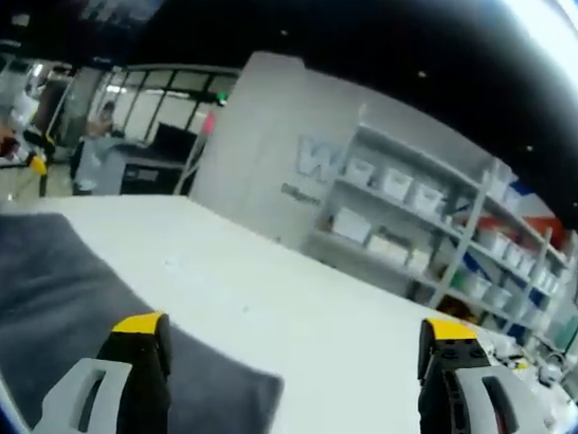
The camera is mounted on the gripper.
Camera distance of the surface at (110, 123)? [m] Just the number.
2.05
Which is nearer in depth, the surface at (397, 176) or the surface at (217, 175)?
surface at (397, 176)
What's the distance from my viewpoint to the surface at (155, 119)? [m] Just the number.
3.54
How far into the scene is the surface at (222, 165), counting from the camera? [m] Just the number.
2.74
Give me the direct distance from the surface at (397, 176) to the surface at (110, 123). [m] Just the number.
3.41
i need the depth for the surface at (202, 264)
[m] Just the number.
0.57
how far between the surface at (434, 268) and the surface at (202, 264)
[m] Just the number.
2.79
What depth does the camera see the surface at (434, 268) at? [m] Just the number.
2.37
